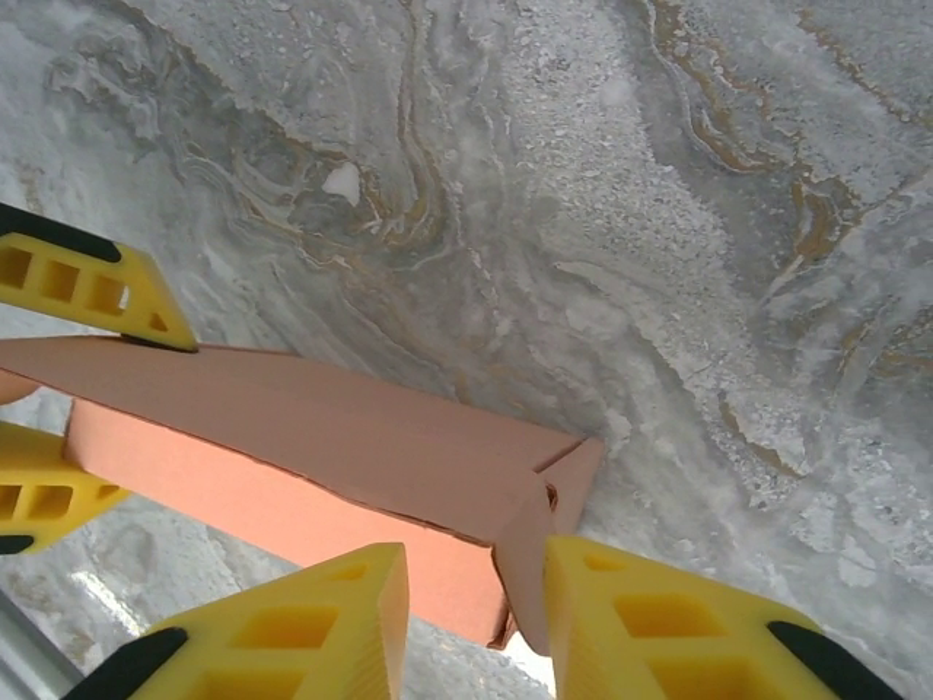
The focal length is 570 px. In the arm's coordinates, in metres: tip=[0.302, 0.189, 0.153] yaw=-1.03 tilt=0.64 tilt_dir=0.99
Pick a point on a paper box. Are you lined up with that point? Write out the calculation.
Paper box: pixel (312, 460)
Spot straight below the gripper: (577, 482)
Error right in the image ≈ -0.043 m
Error up in the image ≈ 0.015 m
Image right, in the arm's axes = (cos(yaw), sin(yaw)) = (cos(-1.03), sin(-1.03)) = (0.515, -0.857)
Image up, in the arm's axes = (-sin(yaw), cos(yaw)) = (0.857, 0.515)
Move = error right * image right + error up * image up = -0.043 * (0.515, -0.857) + 0.015 * (0.857, 0.515) = (-0.009, 0.045) m
New position = tip + move = (0.302, 0.189) + (-0.009, 0.045) = (0.293, 0.234) m
Length of the move = sqrt((-0.009)^2 + 0.045^2) = 0.046 m
Lined up (within 0.02 m)? 0.046 >= 0.02, so no
